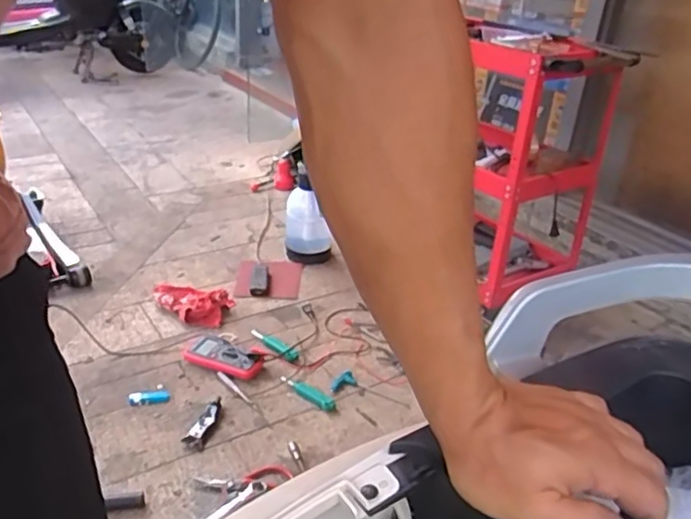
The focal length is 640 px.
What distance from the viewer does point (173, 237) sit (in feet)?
6.571

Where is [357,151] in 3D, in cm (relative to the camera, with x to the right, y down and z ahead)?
(0.5, -4.8, 28.4)

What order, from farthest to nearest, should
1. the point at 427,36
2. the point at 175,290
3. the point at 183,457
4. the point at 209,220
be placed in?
the point at 209,220 → the point at 175,290 → the point at 183,457 → the point at 427,36

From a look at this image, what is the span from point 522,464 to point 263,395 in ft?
3.695

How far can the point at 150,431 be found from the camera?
1.284 meters

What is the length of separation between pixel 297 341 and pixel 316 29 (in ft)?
4.395

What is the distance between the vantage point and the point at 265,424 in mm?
1328

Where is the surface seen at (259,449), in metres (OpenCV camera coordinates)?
(-0.170, 0.376, 1.265)

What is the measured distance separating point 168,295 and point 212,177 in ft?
2.908

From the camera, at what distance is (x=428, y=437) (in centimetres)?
37.5

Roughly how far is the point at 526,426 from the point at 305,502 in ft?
0.425

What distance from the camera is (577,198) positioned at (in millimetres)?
1872

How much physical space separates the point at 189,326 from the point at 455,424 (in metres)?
1.324

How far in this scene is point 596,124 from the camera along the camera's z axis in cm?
164.7

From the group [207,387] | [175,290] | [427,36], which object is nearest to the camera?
[427,36]

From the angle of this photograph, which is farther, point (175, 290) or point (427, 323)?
point (175, 290)

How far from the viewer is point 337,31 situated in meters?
0.262

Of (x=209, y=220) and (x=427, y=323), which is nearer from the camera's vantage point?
(x=427, y=323)

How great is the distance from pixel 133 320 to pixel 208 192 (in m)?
0.815

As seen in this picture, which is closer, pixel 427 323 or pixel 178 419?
pixel 427 323

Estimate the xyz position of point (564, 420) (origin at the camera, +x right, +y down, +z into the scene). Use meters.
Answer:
(0.117, 0.086, 0.342)

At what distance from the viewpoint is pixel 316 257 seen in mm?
1960

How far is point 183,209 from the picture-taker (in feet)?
7.185
